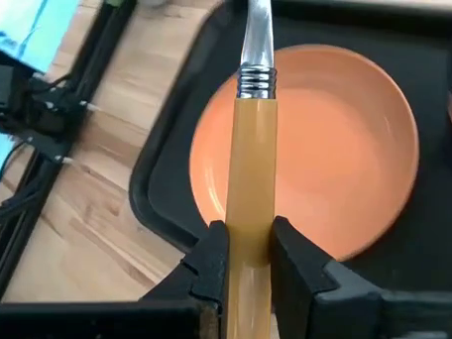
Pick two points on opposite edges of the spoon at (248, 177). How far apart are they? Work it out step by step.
Real span ~ 1.5 cm
Endpoints: (228, 177), (275, 179)
Apparent span = sqrt((275 - 228)**2 + (179 - 177)**2) = 47 px
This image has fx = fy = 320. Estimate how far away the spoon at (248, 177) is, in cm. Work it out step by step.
Depth = focal length * real span / apparent span = 320 * 1.5 / 47 = 10.2 cm
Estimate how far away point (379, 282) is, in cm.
31.6
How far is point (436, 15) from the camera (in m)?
0.33
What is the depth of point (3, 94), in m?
0.46
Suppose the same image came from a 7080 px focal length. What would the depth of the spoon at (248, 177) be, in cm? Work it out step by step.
Depth = focal length * real span / apparent span = 7080 * 1.5 / 47 = 226.0 cm
